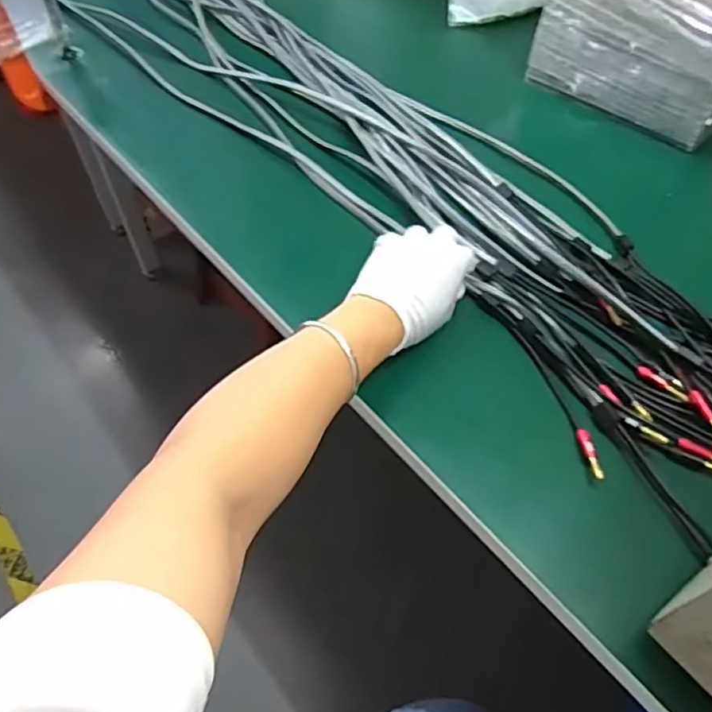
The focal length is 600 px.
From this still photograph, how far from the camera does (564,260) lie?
1.774 ft

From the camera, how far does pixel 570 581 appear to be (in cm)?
39.1

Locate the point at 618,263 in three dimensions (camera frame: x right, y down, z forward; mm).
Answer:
(238, -82, 553)

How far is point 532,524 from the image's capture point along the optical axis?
419 millimetres

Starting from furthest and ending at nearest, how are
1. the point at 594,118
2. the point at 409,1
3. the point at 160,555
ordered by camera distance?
the point at 409,1 → the point at 594,118 → the point at 160,555

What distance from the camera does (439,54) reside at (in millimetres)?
870

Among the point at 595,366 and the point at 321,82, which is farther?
the point at 321,82

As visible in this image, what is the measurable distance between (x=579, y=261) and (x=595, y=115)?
0.28 meters

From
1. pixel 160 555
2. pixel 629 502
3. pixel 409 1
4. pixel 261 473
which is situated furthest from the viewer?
pixel 409 1

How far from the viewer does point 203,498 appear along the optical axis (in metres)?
0.28

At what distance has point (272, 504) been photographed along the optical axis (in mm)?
335

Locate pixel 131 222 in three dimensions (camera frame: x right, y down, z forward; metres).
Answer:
(-0.555, -0.326, 1.501)

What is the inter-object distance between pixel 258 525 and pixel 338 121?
50.8cm

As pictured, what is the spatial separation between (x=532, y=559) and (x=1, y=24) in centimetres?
81.7

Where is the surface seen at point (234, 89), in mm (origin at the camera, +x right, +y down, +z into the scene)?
(-148, -319, 747)

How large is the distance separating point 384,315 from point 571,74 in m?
0.47

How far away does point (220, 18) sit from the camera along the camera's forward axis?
831 mm

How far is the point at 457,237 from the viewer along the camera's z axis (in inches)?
20.58

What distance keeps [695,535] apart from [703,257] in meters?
0.31

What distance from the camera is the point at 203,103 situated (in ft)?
2.40

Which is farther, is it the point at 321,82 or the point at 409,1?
the point at 409,1

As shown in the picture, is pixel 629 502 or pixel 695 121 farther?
pixel 695 121

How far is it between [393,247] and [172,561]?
32.3 cm
